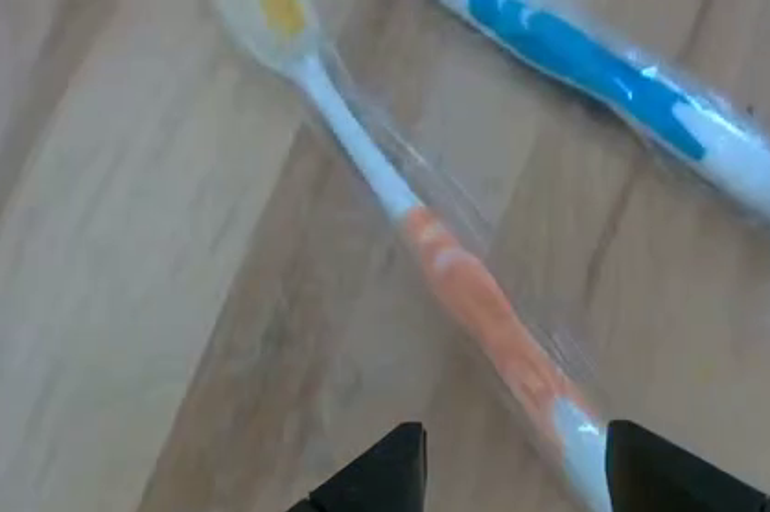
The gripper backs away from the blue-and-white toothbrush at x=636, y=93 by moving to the left.
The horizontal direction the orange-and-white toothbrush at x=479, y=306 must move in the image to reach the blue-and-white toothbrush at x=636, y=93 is right.
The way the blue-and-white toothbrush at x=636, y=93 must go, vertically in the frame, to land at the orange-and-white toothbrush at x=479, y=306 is down.
